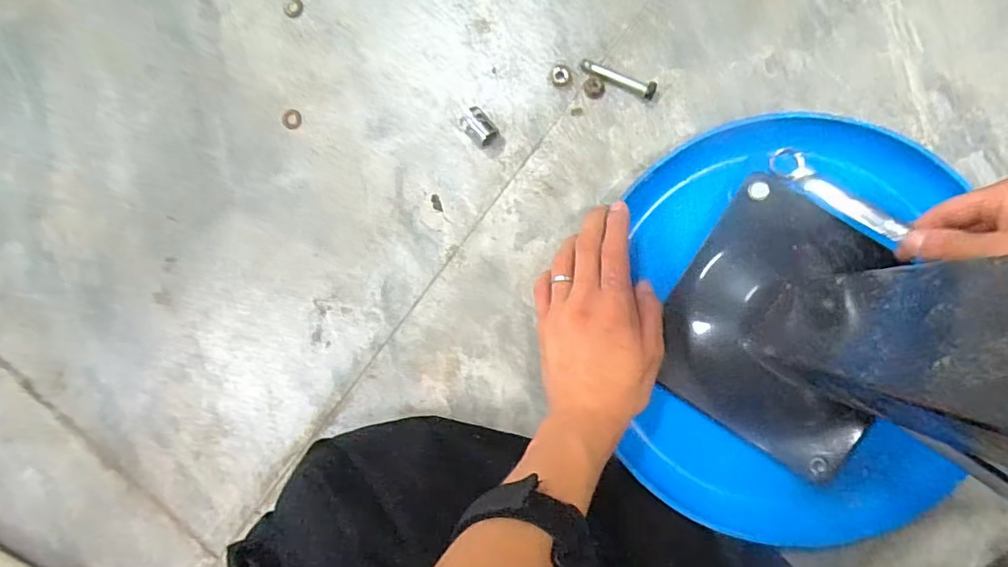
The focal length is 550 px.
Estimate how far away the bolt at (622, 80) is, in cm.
41.4
